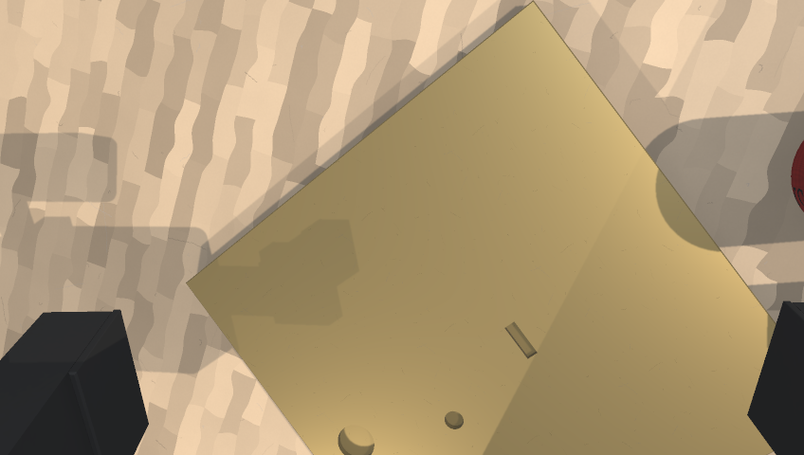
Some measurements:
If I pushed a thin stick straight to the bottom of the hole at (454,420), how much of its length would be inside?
~4 mm
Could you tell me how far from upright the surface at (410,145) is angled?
~90 deg
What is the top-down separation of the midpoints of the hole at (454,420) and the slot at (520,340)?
~48 mm
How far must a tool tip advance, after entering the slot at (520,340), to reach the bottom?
~3 mm
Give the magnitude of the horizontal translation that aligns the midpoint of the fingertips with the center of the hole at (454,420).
~93 mm
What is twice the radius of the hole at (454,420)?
~9 mm
